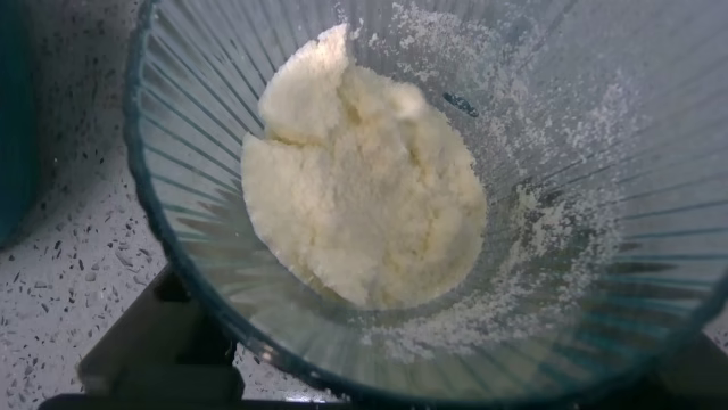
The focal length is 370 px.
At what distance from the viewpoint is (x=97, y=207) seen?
15.3cm

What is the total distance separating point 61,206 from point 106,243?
0.026m

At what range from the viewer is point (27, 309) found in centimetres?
14.5

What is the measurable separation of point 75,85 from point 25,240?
7.0 centimetres

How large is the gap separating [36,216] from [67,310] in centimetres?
4.2

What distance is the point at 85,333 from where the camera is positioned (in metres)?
0.143

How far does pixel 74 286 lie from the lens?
0.480ft

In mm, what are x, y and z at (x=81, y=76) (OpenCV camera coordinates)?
(-126, -60, 165)

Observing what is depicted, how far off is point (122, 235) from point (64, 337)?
0.144ft

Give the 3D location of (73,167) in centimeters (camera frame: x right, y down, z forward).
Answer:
(-12.3, -1.8, 15.6)

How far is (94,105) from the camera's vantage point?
162mm

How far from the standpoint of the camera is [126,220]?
15.2 centimetres

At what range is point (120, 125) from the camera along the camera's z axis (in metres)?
0.160

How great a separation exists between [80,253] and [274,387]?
0.096m

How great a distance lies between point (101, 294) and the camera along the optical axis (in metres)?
0.146

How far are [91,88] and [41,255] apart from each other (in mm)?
75

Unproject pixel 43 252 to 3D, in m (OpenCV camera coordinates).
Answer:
(-0.130, 0.018, 0.149)

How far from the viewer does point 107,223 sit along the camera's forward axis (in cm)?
15.1
